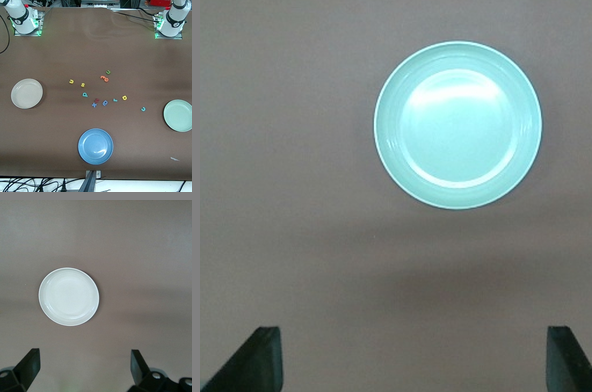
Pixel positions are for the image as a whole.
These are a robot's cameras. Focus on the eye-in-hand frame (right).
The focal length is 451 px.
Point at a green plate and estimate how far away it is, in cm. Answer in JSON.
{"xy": [458, 125], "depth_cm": 55.1}
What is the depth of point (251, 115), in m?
0.56
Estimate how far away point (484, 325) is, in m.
0.58
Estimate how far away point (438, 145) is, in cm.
55.3
